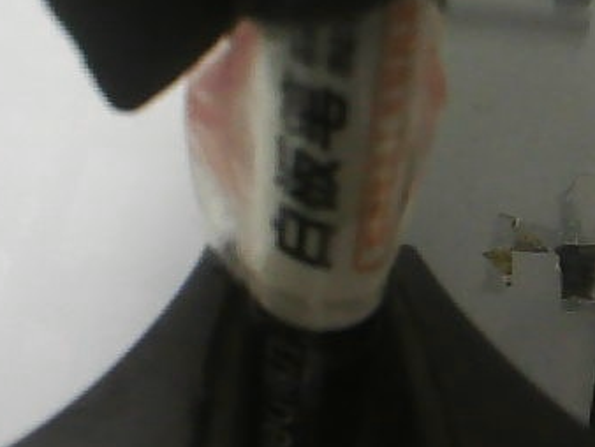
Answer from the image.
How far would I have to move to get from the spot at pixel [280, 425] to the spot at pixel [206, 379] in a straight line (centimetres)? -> 3.1 centimetres
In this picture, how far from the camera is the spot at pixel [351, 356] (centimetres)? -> 10.2 centimetres
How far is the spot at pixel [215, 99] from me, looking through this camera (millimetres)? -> 92 millimetres
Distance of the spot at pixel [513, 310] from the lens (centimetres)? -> 100.9 centimetres
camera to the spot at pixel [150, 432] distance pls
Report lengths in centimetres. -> 7.2 centimetres
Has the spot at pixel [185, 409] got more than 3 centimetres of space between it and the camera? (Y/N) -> Y
